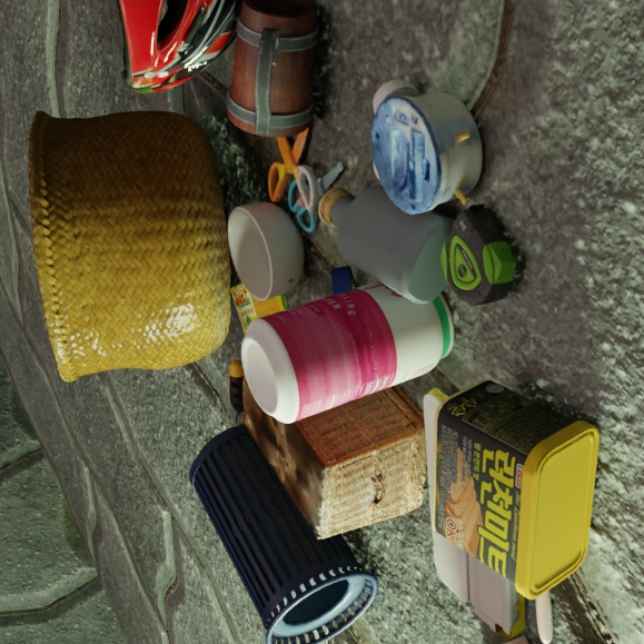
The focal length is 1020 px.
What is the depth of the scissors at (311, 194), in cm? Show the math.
Edges: (342, 161), (307, 233)
True span parallel to the image plane ≈ 7.8 cm
Apparent span = √((342 − 307)² + (233 − 161)²) = 80 px
Depth = focal length × true span / apparent span = 1020 × 7.8 / 80 = 99.5 cm
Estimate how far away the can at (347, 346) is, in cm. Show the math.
Edges: (245, 379), (448, 309)
True span parallel to the image plane ≈ 17.9 cm
Apparent span = √((448 − 245)² + (379 − 309)²) = 215 px
Depth = focal length × true span / apparent span = 1020 × 17.9 / 215 = 84.9 cm
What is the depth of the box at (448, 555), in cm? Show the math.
Edges: (424, 397), (514, 636)
True span parallel to the image plane ≈ 22.6 cm
Apparent span = √((514 − 424)² + (636 − 397)²) = 255 px
Depth = focal length × true span / apparent span = 1020 × 22.6 / 255 = 90.4 cm
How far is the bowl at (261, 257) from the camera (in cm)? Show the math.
Edges: (265, 201), (265, 300)
True span parallel to the image plane ≈ 10.5 cm
Apparent span = 300 − 201 = 99 px
Depth = focal length × true span / apparent span = 1020 × 10.5 / 99 = 108.2 cm
